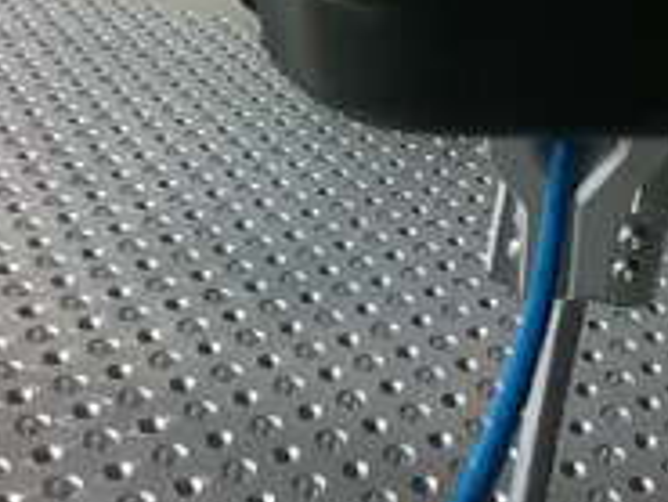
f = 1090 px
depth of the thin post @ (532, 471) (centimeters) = 22.7
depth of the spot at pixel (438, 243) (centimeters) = 42.6
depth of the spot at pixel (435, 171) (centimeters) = 48.6
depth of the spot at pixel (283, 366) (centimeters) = 35.2
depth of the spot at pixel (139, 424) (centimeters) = 32.7
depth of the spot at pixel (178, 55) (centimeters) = 58.5
